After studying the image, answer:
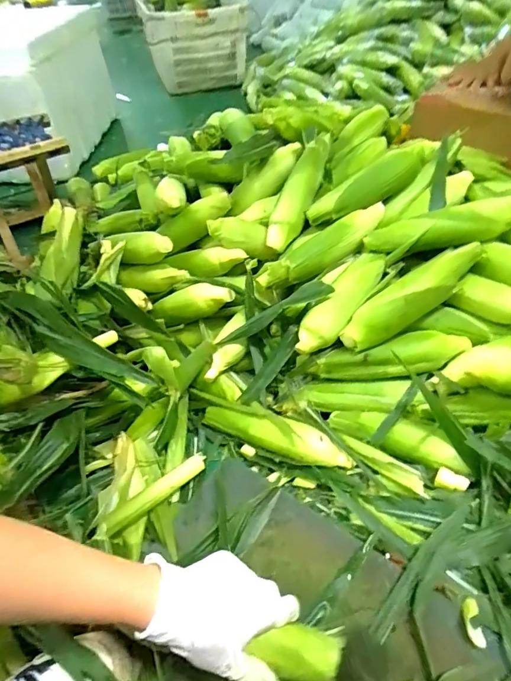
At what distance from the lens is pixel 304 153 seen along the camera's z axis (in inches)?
29.12

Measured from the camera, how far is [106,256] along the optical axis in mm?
717

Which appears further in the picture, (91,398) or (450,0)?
(450,0)

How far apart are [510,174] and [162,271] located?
2.352ft

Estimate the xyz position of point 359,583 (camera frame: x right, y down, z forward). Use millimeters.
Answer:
(118, 276, 469)

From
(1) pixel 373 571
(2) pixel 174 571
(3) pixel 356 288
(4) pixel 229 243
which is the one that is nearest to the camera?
(2) pixel 174 571

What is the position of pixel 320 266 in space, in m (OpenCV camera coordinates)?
(0.102, -0.115, 0.645)

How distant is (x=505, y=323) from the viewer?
0.603m

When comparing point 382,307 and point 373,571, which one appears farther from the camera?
point 382,307

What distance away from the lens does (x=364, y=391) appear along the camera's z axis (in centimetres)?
60.4

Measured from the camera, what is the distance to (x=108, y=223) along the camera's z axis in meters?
0.845

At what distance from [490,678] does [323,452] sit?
27.4 centimetres

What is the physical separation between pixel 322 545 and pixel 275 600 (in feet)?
0.427

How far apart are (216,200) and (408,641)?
0.682 meters

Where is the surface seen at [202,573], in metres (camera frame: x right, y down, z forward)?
(-0.048, 0.211, 0.372)

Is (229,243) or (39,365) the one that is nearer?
(39,365)

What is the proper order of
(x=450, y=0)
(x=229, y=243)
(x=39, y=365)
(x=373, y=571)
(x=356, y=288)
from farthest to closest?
(x=450, y=0)
(x=229, y=243)
(x=356, y=288)
(x=39, y=365)
(x=373, y=571)

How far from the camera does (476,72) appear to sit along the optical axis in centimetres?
113.9

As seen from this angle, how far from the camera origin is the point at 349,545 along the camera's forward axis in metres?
0.494

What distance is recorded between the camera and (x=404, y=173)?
714 mm

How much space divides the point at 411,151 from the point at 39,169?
71.9 cm

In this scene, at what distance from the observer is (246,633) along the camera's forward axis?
348 mm

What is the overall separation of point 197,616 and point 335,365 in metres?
0.359
